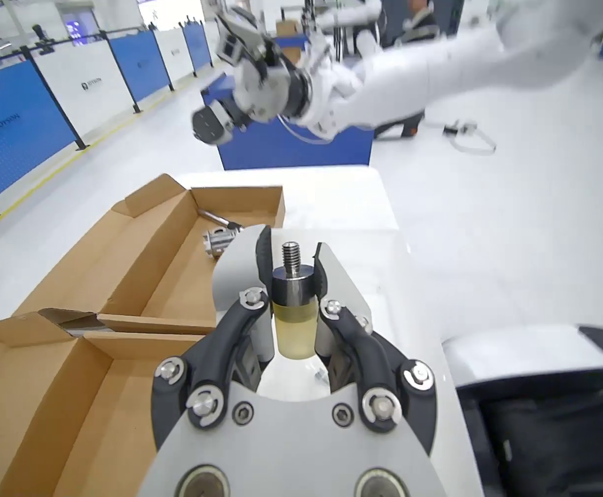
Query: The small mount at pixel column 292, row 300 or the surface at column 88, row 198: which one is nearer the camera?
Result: the small mount at pixel column 292, row 300
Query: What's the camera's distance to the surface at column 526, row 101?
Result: 9.8 ft
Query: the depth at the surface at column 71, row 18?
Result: 10.2 ft
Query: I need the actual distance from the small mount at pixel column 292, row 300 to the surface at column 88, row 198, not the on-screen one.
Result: 8.6 ft
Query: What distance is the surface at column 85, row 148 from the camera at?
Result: 8.8 ft
